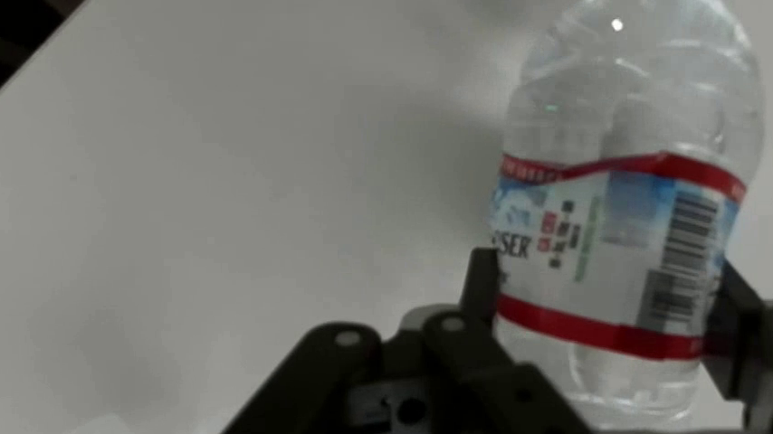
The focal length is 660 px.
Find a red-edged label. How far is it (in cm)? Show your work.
Location: (623, 245)
Opposite edges: (490, 219), (719, 269)
Apparent size = √((719 − 490)² + (269 − 219)²) = 234 px
True size ≈ 5.1 cm
Distance = focal length × true size / apparent size = 660 × 5.1 / 234 = 14.4 cm
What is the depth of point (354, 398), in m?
0.106
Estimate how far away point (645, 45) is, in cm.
14.5
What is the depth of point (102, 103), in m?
0.202
